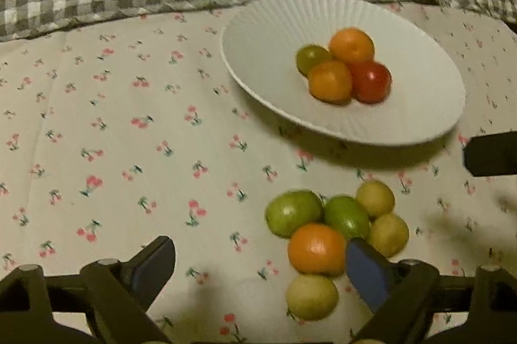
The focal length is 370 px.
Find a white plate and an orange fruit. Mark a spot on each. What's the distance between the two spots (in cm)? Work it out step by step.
White plate: at (261, 39), depth ~ 31.6 cm
Orange fruit: at (316, 247), depth ~ 19.0 cm
Difference in the image plane ~ 15.6 cm
Depth difference = 31.6 - 19.0 = 12.6 cm
Distance = sqrt(difference in the image plane**2 + depth difference**2) = sqrt(15.6**2 + 12.6**2) = 20.1 cm
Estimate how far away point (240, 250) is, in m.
0.21
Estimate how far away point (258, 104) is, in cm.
29.5
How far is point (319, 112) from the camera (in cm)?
27.3
